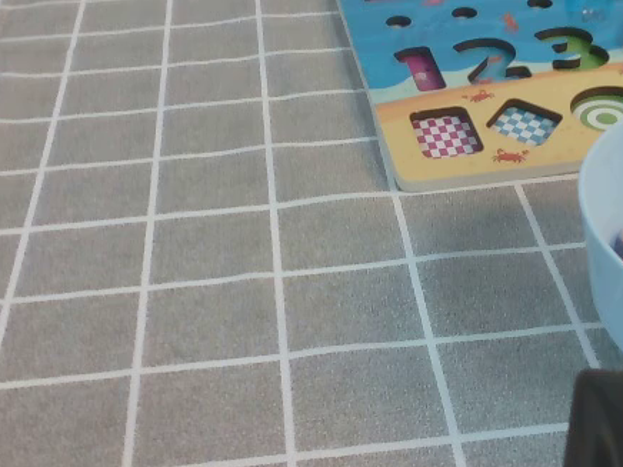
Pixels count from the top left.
Compute the depth of point x=310, y=414 in camera coordinates.
1) 6.0 centimetres
2) 12.5 centimetres
3) 2.9 centimetres
4) 25.9 centimetres
Answer: 4)
Compute the depth of point x=312, y=270 in camera coordinates.
1) 30.7 centimetres
2) 11.6 centimetres
3) 18.9 centimetres
Answer: 1)
Compute the depth of point x=405, y=337 in camera coordinates.
1) 15.0 centimetres
2) 52.1 centimetres
3) 28.0 centimetres
4) 96.9 centimetres
Answer: 3)
Compute the depth of point x=105, y=40 in camera coordinates.
1) 45.4 centimetres
2) 11.6 centimetres
3) 28.8 centimetres
4) 18.3 centimetres
Answer: 1)
Compute the depth of point x=490, y=403 in camera coordinates.
1) 25.8 centimetres
2) 16.0 centimetres
Answer: 1)
Compute the depth of point x=120, y=7 in camera coordinates.
1) 48.2 centimetres
2) 97.1 centimetres
Answer: 1)
Given 11 centimetres, is point x=482, y=369 nearer the camera than that?
1) No
2) Yes
Answer: 1)
Find the real distance, not the image one, between point x=312, y=270 and point x=310, y=414.
1) 6.3 centimetres
2) 25.8 centimetres
3) 52.1 centimetres
4) 12.8 centimetres
Answer: 1)
